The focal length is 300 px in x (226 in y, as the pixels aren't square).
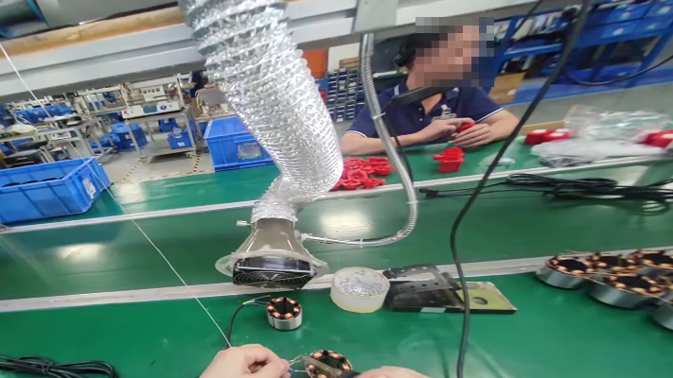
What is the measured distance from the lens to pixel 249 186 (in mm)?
1086

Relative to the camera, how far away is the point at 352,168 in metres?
1.104

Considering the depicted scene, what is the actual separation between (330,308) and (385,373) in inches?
10.66

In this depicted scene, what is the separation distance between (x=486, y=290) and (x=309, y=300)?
0.270m

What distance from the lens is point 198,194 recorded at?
0.982 meters

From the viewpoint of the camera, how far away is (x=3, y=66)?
9.86 inches

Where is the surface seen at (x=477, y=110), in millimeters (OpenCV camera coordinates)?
(495, -375, 1559)

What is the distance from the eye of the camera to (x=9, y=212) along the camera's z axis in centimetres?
71.5

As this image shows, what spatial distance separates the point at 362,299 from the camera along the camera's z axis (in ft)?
1.593

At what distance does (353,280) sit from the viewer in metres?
0.545

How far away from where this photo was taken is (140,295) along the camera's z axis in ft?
1.537

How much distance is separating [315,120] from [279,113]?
4.8 centimetres

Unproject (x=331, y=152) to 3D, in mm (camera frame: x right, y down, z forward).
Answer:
(-9, -59, 421)

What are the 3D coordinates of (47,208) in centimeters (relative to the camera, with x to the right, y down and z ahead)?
(-98.5, 5.0, 79.0)

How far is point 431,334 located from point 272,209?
339 mm

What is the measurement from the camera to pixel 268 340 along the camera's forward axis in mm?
401
